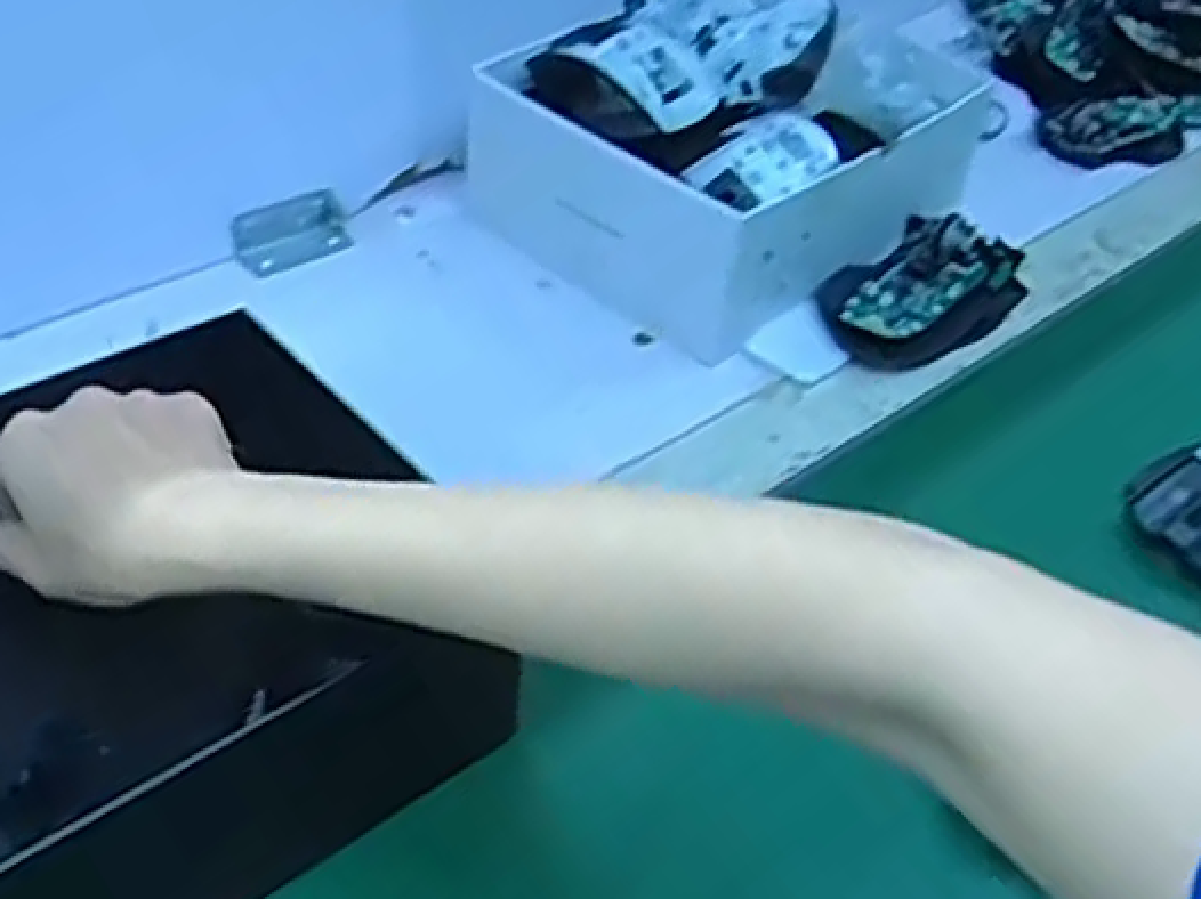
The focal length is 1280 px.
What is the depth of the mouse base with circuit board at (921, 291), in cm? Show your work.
Opposite edges: (850, 358), (1004, 242)
Physical size ≈ 10.3 cm
Size in pixels = √((1004 - 850)² + (358 - 242)²) = 193 px
Depth = focal length · physical size / size in pixels = 1280 · 10.3 / 193 = 68.3 cm
